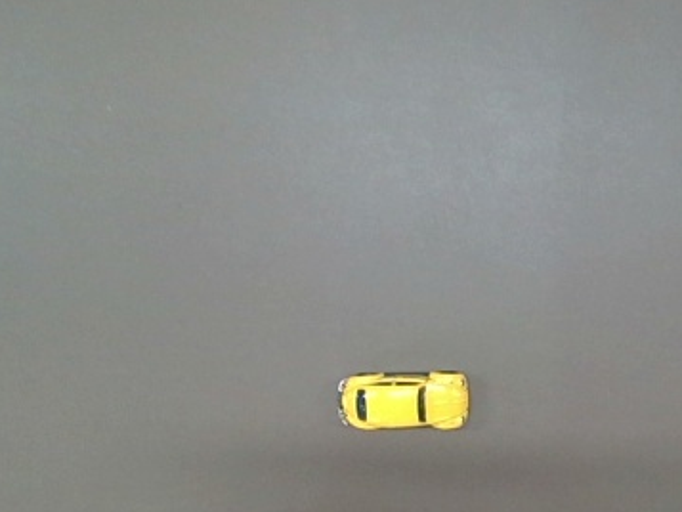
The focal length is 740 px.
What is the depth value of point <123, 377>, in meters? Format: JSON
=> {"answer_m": 0.670}
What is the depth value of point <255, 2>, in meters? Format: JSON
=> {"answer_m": 0.646}
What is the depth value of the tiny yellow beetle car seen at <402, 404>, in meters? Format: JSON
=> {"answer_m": 0.591}
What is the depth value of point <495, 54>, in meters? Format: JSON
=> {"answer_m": 0.610}
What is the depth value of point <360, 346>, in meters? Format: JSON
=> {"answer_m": 0.632}
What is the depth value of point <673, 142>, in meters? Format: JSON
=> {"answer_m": 0.583}
